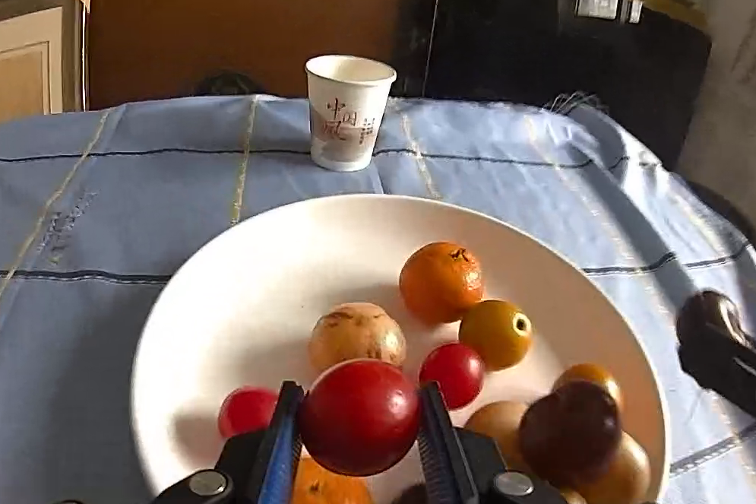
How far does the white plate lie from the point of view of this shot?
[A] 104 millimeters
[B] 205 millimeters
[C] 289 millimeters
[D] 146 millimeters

[B]

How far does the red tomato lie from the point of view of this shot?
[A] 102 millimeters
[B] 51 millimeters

[A]

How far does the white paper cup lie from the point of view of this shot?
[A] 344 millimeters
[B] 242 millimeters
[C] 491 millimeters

[A]

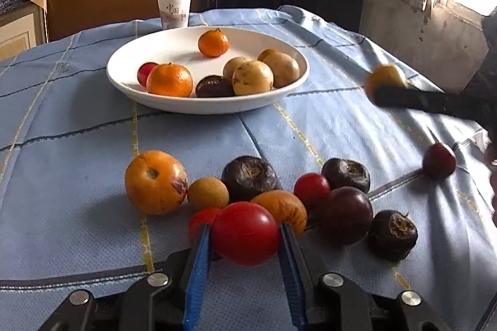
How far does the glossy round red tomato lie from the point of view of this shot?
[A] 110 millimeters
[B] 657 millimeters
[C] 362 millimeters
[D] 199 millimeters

[A]

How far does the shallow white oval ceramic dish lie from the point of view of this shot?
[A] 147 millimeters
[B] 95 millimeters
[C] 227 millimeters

[C]

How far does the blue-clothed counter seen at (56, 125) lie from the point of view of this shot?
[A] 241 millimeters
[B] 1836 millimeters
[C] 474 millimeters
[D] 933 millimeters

[A]

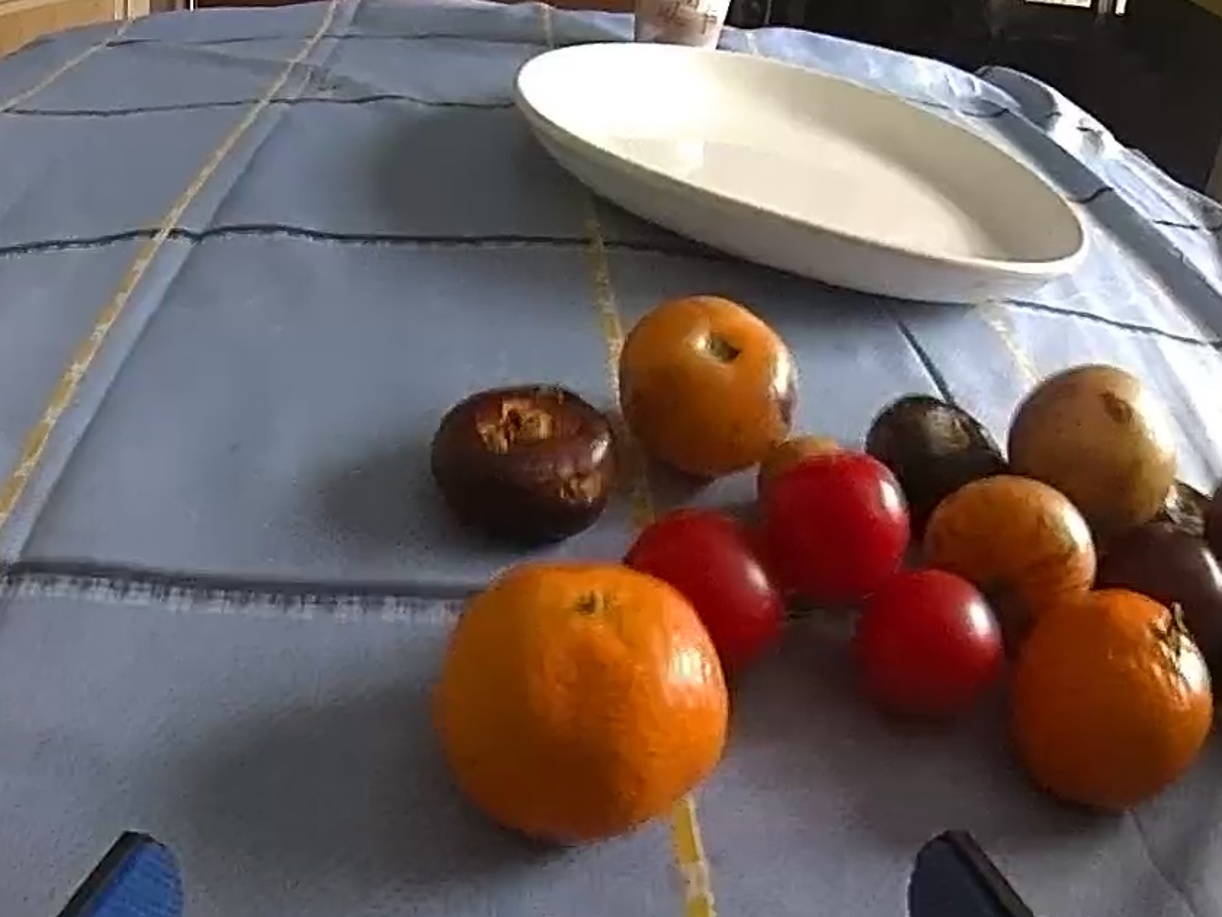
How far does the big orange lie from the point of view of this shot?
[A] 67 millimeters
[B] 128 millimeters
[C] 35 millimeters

[B]

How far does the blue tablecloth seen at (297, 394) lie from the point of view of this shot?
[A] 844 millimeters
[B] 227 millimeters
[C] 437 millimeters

[B]

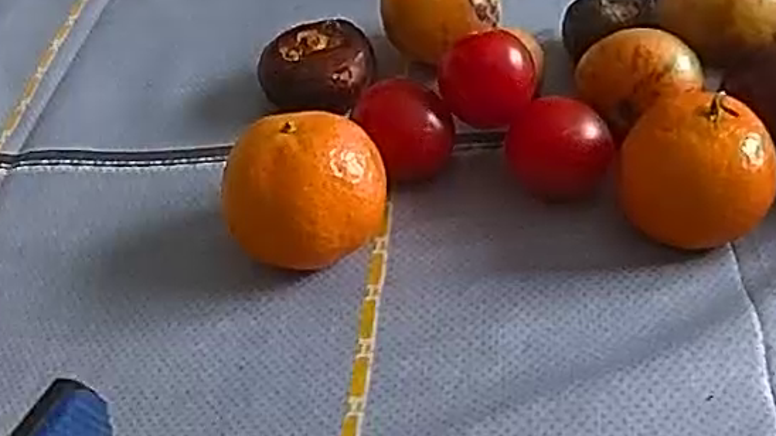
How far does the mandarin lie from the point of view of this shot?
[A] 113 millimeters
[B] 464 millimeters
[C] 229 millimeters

[C]

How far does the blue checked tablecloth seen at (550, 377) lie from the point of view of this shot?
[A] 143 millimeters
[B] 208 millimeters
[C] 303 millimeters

[B]

